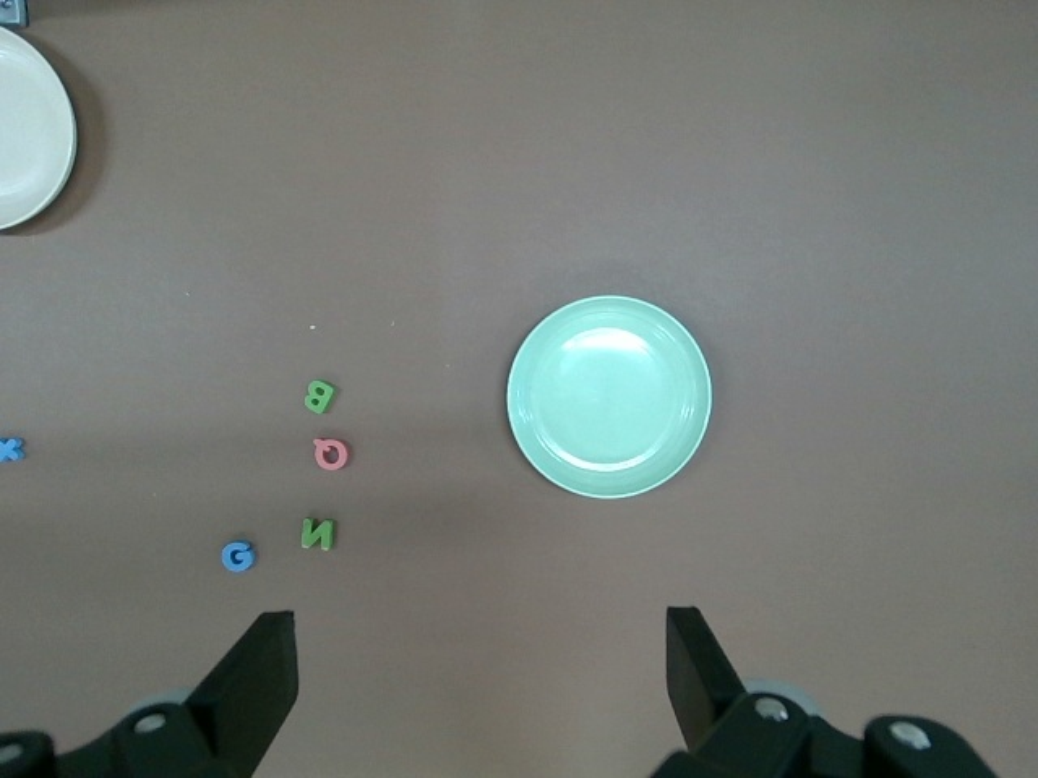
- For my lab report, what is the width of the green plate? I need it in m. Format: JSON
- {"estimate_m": 0.198}
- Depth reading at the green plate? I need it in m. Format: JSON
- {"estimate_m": 0.631}
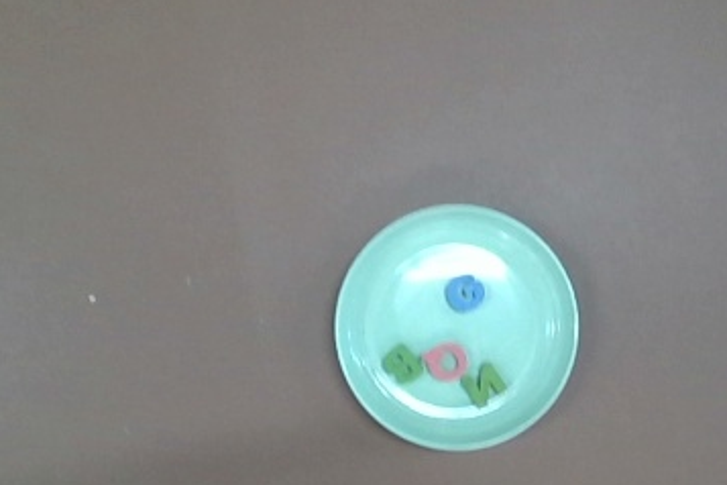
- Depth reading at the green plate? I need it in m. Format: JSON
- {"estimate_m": 0.662}
